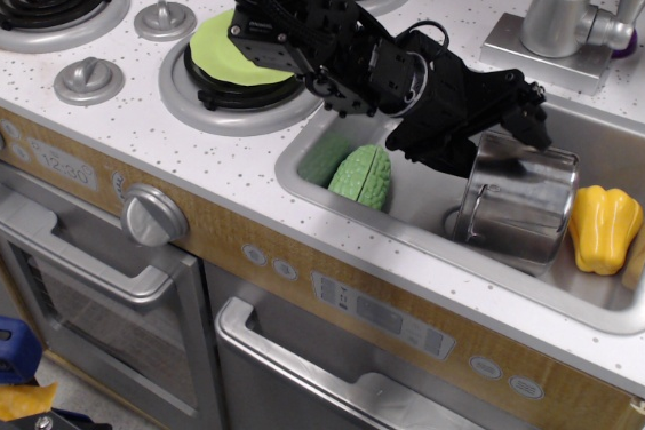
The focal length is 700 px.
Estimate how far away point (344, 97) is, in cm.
38.2
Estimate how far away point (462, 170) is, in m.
0.46
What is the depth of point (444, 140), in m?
0.45
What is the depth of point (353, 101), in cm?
38.2
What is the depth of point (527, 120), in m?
0.41
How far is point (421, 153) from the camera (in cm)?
45.3
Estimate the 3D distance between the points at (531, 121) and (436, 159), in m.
0.07
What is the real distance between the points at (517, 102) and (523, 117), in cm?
0.9
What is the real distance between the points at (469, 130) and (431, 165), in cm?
3.5
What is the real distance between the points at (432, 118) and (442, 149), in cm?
4.7
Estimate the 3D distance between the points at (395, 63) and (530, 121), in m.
0.09
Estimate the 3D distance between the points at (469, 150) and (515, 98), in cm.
7.6
